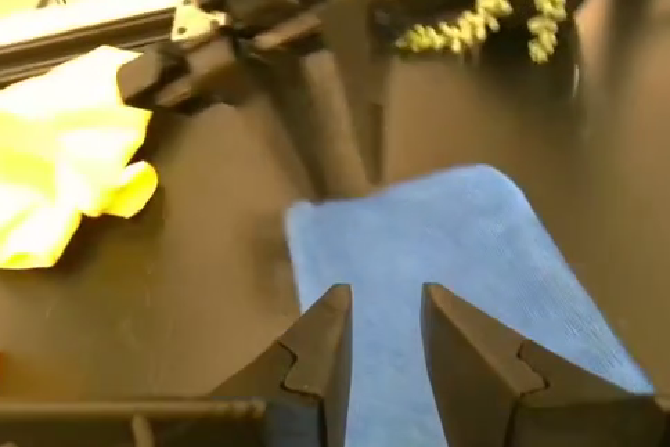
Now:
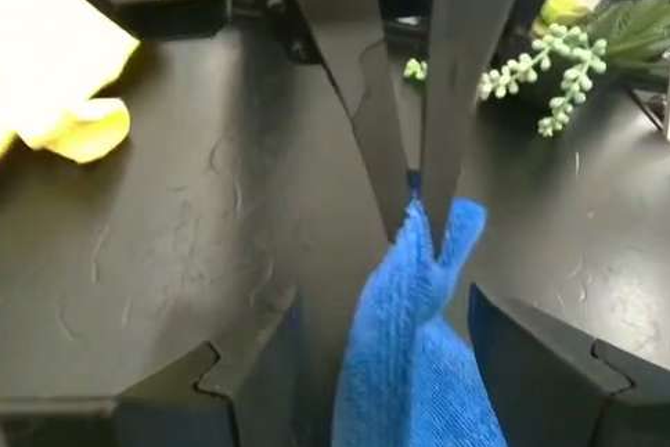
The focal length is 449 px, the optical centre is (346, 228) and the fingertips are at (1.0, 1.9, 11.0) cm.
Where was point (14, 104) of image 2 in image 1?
[74, 191]
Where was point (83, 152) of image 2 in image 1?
[129, 209]
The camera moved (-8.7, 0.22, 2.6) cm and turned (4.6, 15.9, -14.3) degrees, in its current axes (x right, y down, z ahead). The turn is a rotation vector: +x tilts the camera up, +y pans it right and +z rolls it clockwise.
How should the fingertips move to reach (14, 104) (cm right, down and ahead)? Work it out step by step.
Match in image 1: (74, 191)
Lens distortion: small
Without the rotation = (74, 191) rotated by (-4.6, -15.9, 14.3) degrees = (-112, 123)
Shift in x = -112 - 14 = -126 px
Pixels from centre = -112 - 346 = -458 px
Depth = (focal length * move right - pixels from centre * move ahead) / shift = (449 * (-8.7) - (-458) * 2.6) / (-126) = (-3906.3 - (-1190.8)) / (-126) = -2715.5 / (-126) = 21.6 cm
Right of the camera ~ -16.2 cm
Down from the camera ~ -6.1 cm
From the fingertips = (right, down, depth) - fingertips = (-16.2, -6.1, 21.6) - (1.0, 1.9, 11.0) = (-17.2, -8.0, 10.6) cm
Would the fingertips close on that exact spot? no
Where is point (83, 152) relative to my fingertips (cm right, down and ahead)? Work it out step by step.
Match in image 1: (129, 209)
Lens distortion: small
Without the rotation = (129, 209) rotated by (-4.6, -15.9, 14.3) degrees = (-41, 164)
Shift in x = -41 - 83 = -124 px
Pixels from centre = -41 - 346 = -387 px
Depth = (focal length * move right - pixels from centre * move ahead) / shift = (449 * (-8.7) - (-387) * 2.6) / (-124) = (-3906.3 - (-1006.2)) / (-124) = -2900.1 / (-124) = 23.4 cm
Right of the camera ~ -13.9 cm
Down from the camera ~ -4.0 cm
From the fingertips = (right, down, depth) - fingertips = (-13.9, -4.0, 23.4) - (1.0, 1.9, 11.0) = (-14.9, -5.9, 12.4) cm
Would the fingertips close on that exact spot? no
